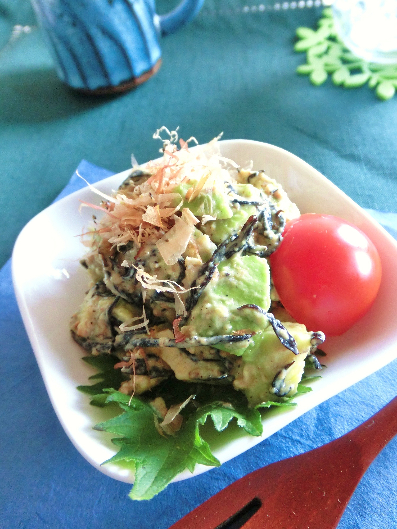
How long is the avocado salad in reality? Answer in mm. Roughly is fine. -> 87
For my lab report, what is the width of the avocado salad? Answer in mm. Roughly is fine. -> 59
Estimate the camera's range to the ceramic cup base. Answer in mm. Roughly is fine. -> 274
